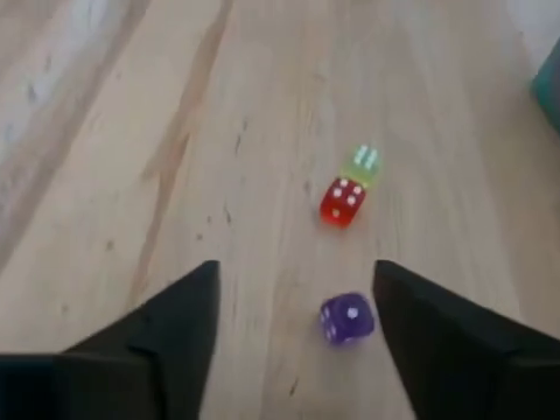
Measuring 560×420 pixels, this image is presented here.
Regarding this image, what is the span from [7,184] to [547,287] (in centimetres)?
21.6

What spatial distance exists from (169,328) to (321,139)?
13.5cm

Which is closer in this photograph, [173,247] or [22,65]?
[173,247]

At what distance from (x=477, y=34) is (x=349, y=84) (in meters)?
0.110

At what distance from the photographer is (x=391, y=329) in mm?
97

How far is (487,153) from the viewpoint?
0.639 ft

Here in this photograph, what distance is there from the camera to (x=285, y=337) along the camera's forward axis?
12.7cm

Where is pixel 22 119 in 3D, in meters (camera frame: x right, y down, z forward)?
(-0.115, -0.040, 0.165)

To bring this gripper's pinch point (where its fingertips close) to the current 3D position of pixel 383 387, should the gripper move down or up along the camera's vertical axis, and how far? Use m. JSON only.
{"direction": "down", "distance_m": 0.037}

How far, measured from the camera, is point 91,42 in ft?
0.652

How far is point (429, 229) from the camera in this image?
0.163m

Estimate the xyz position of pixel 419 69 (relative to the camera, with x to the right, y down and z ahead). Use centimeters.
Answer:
(8.0, -8.0, 22.4)

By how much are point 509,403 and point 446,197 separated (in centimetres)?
12.8

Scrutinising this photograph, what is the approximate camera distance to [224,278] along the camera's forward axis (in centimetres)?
13.6

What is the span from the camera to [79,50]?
7.65 inches

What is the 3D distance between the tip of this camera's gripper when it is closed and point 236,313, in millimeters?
32

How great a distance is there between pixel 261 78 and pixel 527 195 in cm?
14.1

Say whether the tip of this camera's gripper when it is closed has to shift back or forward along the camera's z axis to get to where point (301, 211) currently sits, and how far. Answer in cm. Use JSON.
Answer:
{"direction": "forward", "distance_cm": 4.9}

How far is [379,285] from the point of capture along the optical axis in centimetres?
10.3

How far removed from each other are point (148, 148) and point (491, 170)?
16.1 centimetres

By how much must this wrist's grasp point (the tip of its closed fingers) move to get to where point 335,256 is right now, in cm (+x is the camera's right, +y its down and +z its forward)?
(1.6, -0.2, 3.9)

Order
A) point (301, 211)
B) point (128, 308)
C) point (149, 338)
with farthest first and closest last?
point (301, 211) → point (128, 308) → point (149, 338)

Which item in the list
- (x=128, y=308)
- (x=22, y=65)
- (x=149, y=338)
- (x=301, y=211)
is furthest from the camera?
(x=22, y=65)

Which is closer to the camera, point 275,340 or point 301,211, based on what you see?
point 275,340

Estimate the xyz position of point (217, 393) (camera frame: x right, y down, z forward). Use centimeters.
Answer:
(-1.9, 5.5, 11.4)

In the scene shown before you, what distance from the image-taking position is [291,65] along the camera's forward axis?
211 mm
